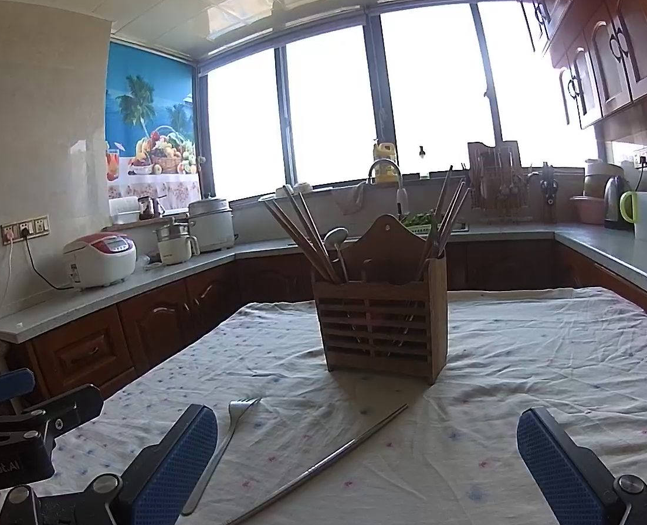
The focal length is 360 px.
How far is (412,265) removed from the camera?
1.400 feet

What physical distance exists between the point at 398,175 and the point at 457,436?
1682 millimetres

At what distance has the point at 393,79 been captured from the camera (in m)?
2.043

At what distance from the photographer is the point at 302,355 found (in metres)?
0.508

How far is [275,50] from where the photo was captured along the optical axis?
89.07 inches

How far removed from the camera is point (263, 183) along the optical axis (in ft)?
8.137

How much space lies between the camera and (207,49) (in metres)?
2.369

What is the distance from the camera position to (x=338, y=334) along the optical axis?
43.2 centimetres

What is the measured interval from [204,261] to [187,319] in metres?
0.321

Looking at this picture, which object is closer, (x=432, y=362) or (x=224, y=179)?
(x=432, y=362)

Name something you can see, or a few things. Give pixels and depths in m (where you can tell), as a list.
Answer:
- kettle (616, 202)
- fork (238, 409): 0.353 m
- holder (380, 323): 0.398 m

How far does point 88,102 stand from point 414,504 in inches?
83.04

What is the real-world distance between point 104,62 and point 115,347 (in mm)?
1583

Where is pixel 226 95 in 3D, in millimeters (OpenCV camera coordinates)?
(-760, -1278, 2476)

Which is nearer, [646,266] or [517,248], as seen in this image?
[646,266]

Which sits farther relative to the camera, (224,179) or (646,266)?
(224,179)

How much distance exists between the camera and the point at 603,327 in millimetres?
412

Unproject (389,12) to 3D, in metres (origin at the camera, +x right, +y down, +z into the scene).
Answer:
(0.376, -1.681, 1.956)
